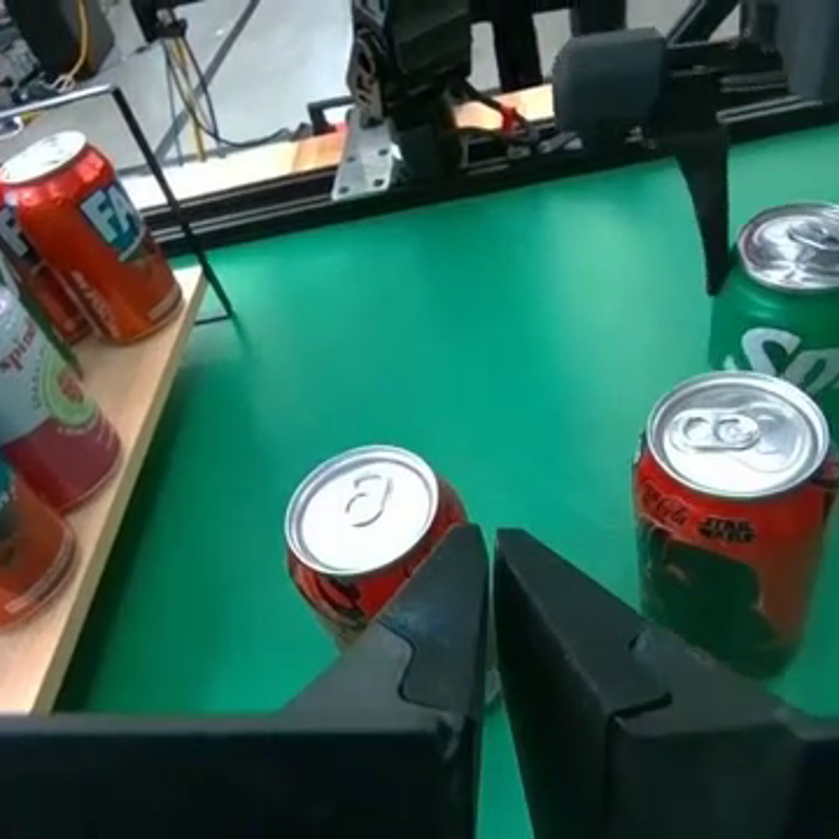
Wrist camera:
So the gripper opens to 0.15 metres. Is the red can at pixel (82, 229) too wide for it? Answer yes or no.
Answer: no
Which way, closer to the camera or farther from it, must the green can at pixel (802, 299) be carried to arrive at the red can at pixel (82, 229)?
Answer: farther
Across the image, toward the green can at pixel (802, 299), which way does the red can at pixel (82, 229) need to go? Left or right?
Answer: right
